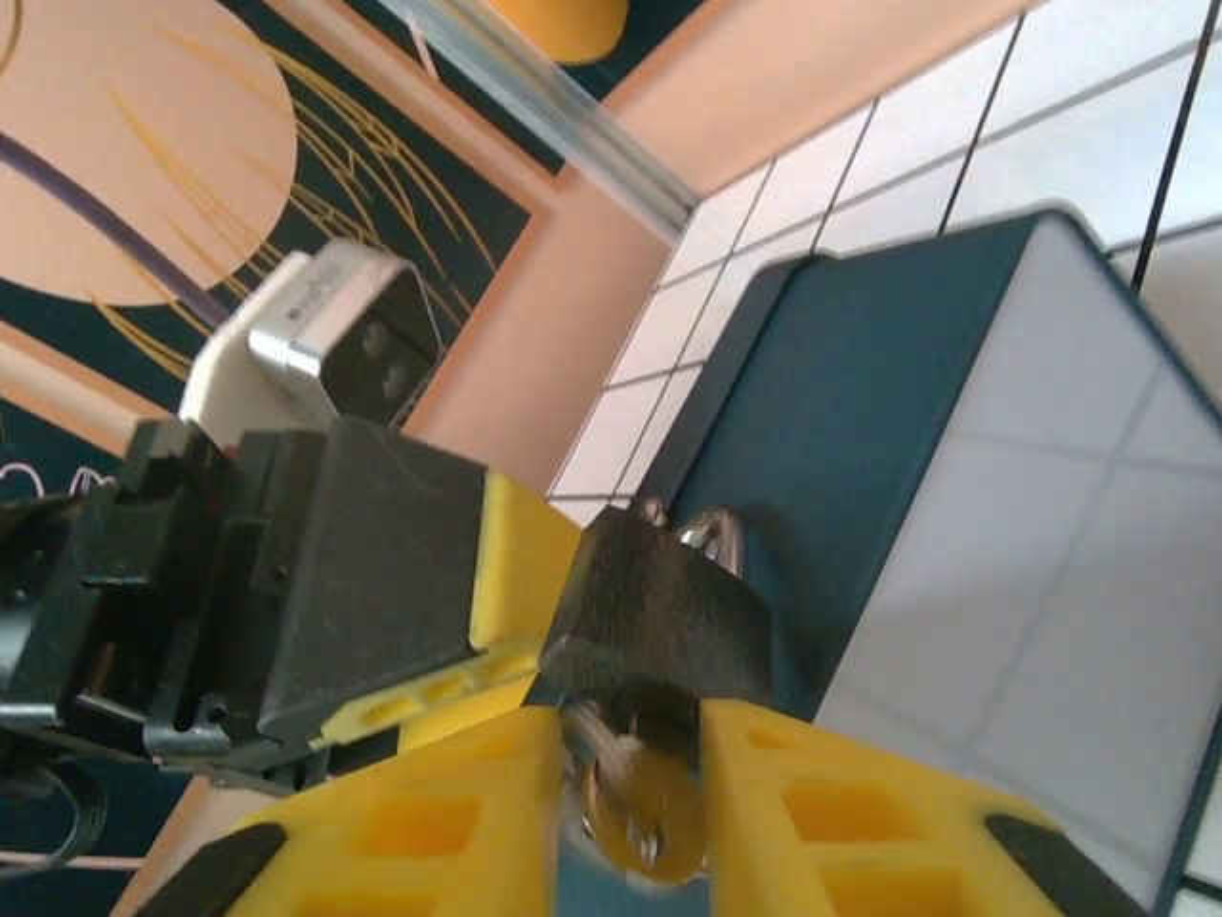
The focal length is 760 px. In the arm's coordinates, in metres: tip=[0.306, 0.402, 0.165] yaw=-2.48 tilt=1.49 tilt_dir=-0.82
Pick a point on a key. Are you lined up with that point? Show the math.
Key: pixel (648, 812)
Going straight down, the gripper lands at: (627, 745)
Gap right in the image ≈ -0.002 m
Gap up in the image ≈ -0.006 m
Image right, in the arm's axes = (cos(yaw), sin(yaw)) = (cos(-2.48), sin(-2.48)) = (-0.789, -0.614)
Image up, in the arm's axes = (-sin(yaw), cos(yaw)) = (0.614, -0.789)
Move = gap right × image right + gap up × image up = -0.002 × (-0.789, -0.614) + (-0.006) × (0.614, -0.789) = (-0.002, 0.006) m
New position = tip + move = (0.306, 0.402) + (-0.002, 0.006) = (0.304, 0.408) m
Distance to move = √((-0.002)² + 0.006²) = 0.006 m
Lined up (within 0.02 m)? 0.006 < 0.02, so yes
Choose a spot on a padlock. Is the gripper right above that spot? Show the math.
Padlock: pixel (669, 612)
Going straight down, the gripper lands at: (627, 745)
Gap right in the image ≈ 0.010 m
Gap up in the image ≈ 0.015 m
Image right, in the arm's axes = (cos(yaw), sin(yaw)) = (cos(-2.48), sin(-2.48)) = (-0.789, -0.614)
Image up, in the arm's axes = (-sin(yaw), cos(yaw)) = (0.614, -0.789)
Move = gap right × image right + gap up × image up = 0.010 × (-0.789, -0.614) + 0.015 × (0.614, -0.789) = (0.001, -0.018) m
New position = tip + move = (0.306, 0.402) + (0.001, -0.018) = (0.307, 0.384) m
Distance to move = √(0.001² + (-0.018)²) = 0.018 m
Lined up (within 0.02 m)? 0.018 < 0.02, so yes
